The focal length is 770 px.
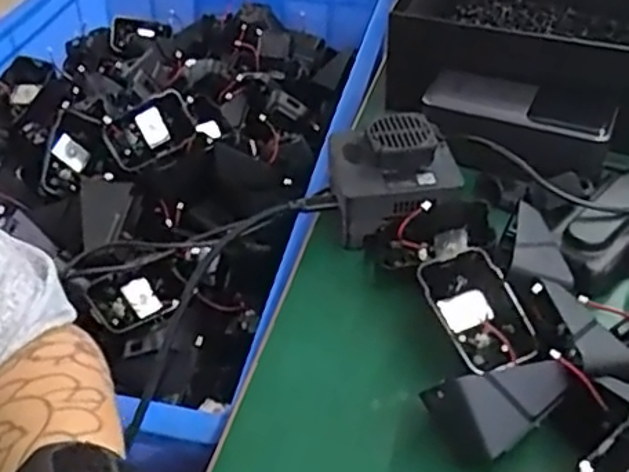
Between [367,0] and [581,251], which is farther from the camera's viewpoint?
[367,0]

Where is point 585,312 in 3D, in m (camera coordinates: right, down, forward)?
(0.145, 0.040, 0.412)

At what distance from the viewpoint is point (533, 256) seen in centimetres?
43.1

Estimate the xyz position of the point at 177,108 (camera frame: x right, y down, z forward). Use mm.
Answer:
(-111, -104, 624)

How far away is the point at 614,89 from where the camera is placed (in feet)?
1.810

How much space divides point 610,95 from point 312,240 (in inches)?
9.68

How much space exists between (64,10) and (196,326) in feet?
1.837

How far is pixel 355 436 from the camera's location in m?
0.406

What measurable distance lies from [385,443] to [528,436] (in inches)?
2.79

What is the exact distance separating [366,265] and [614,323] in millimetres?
149

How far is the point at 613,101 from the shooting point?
0.558 metres

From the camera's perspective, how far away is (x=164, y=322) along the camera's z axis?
54.6 centimetres

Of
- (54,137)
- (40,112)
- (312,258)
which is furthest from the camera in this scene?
(40,112)

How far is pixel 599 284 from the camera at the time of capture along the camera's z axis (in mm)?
463

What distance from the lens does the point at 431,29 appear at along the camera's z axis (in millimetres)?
565

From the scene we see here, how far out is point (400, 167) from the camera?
1.593ft

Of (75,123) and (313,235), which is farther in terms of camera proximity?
(75,123)

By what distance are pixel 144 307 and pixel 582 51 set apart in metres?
0.364

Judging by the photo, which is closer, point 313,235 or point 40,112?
point 313,235

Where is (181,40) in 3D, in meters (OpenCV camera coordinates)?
(-0.154, -0.227, 0.886)

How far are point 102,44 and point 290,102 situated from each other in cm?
29.0

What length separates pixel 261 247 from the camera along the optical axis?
23.56 inches

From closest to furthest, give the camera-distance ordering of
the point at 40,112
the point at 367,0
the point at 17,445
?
the point at 17,445 → the point at 40,112 → the point at 367,0
